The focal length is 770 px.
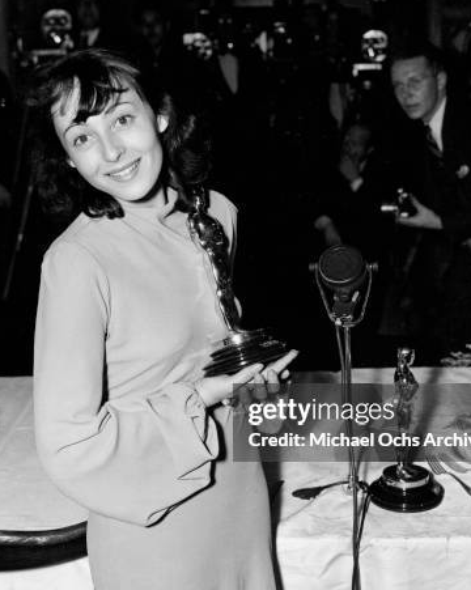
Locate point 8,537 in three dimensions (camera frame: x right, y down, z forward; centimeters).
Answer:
(-30, 32, 103)

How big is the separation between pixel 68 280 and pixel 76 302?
3cm

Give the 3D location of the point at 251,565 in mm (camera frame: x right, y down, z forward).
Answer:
(21, 346, 986)

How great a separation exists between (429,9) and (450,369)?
3790 mm

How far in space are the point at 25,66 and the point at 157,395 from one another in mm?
3543

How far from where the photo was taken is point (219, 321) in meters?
0.96

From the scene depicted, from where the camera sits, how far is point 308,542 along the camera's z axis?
1.06 meters

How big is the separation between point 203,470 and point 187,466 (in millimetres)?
28

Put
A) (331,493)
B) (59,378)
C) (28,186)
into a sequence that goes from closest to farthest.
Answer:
(59,378) < (331,493) < (28,186)

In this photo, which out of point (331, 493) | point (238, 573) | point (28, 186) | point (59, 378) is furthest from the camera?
point (28, 186)

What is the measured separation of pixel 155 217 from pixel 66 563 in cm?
50

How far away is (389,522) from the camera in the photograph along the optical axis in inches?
42.4

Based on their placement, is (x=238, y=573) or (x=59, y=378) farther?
(x=238, y=573)

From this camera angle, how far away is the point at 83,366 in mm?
822

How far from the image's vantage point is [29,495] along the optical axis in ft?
3.88

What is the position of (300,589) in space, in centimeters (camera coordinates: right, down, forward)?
(9, 41, 108)

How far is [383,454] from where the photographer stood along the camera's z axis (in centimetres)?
124

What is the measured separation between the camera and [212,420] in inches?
35.7

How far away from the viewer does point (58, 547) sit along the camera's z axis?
1.03 metres

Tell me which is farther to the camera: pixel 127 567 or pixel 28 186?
pixel 28 186

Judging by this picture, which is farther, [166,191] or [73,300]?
[166,191]

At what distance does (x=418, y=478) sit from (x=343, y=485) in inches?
4.4

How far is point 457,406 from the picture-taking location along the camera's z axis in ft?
4.55
